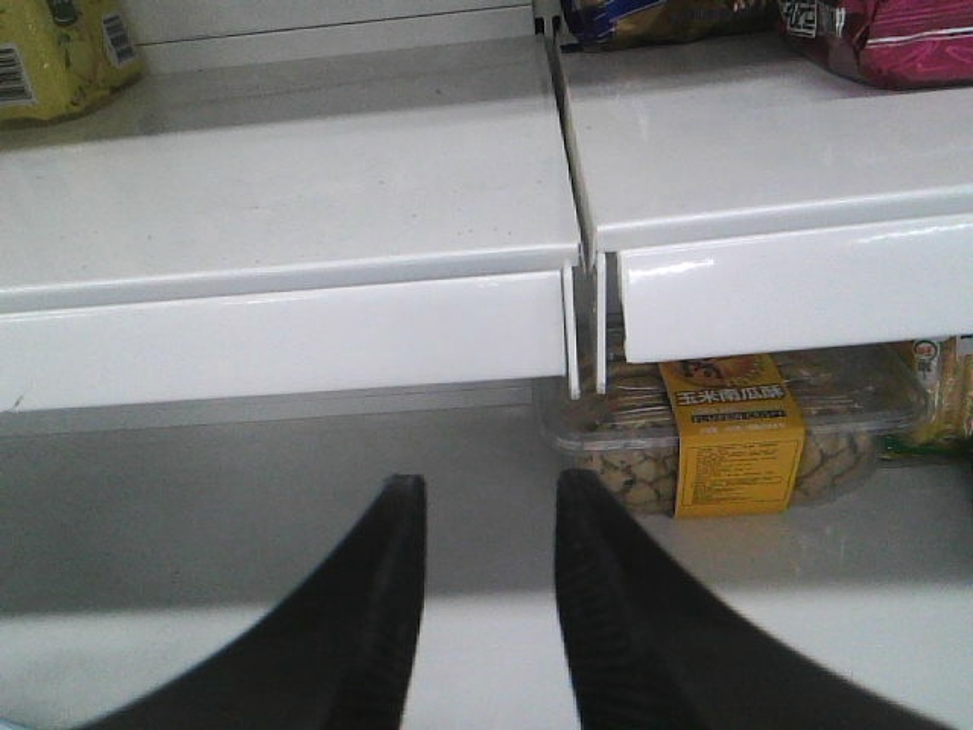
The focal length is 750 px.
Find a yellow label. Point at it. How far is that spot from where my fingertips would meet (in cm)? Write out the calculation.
Where the fingertips would meet: at (483, 526), depth ~ 12.0 cm
Yellow label: at (738, 417), depth ~ 45.3 cm
Ahead = object depth - fingertip depth = 45.3 - 12.0 = 33.3 cm
Right of the fingertips ~ 15.3 cm
Down from the fingertips ~ 1.7 cm
Straight-line distance = sqrt(ahead**2 + right**2 + down**2) = sqrt(33.3**2 + 15.3**2 + 1.7**2) = 36.7 cm
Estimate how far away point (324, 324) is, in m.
0.205
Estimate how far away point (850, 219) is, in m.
0.179
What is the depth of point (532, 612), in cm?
46.6
